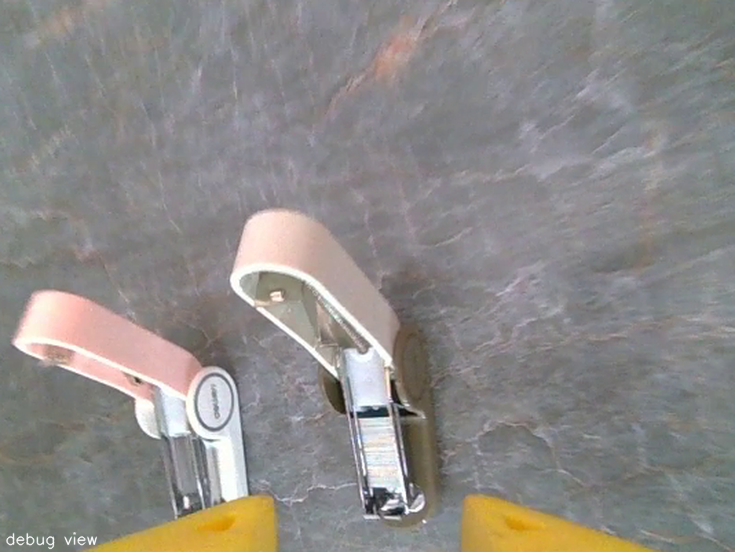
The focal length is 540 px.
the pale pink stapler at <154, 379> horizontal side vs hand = Left
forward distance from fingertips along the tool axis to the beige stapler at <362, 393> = 0.07 m
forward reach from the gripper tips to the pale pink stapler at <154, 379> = 0.08 m
